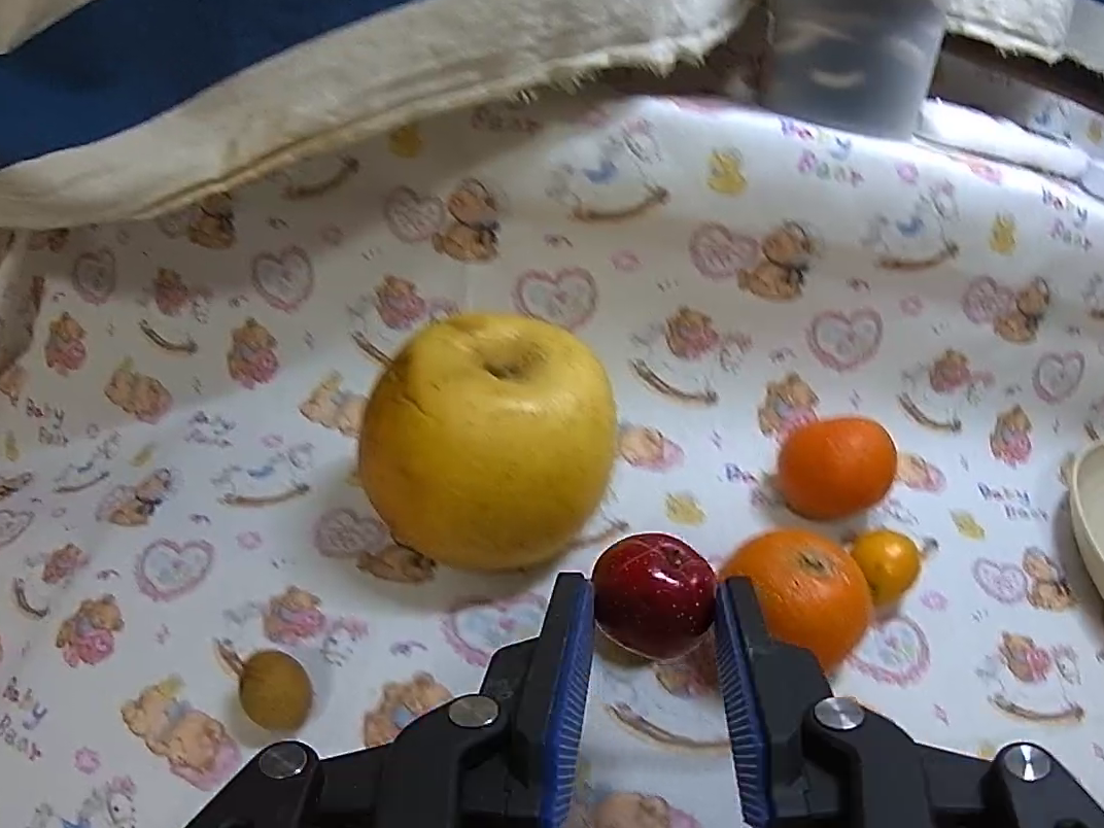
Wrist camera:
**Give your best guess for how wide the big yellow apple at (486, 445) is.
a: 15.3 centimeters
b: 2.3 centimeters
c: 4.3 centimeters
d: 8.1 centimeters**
d: 8.1 centimeters

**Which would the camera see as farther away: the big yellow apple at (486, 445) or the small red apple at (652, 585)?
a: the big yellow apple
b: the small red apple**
a: the big yellow apple

